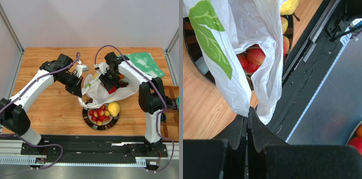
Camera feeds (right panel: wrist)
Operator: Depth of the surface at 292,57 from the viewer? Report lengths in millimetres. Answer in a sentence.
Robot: In this image, the depth of the surface at 292,57 is roughly 425 mm.
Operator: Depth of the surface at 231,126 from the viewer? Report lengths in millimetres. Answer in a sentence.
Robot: In this image, the depth of the surface at 231,126 is roughly 97 mm.
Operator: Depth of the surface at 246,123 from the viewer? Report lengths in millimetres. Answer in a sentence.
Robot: In this image, the depth of the surface at 246,123 is roughly 105 mm.
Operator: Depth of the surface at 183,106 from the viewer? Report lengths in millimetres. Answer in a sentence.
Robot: In this image, the depth of the surface at 183,106 is roughly 278 mm.
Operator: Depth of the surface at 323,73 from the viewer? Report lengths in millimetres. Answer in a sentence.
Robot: In this image, the depth of the surface at 323,73 is roughly 498 mm.
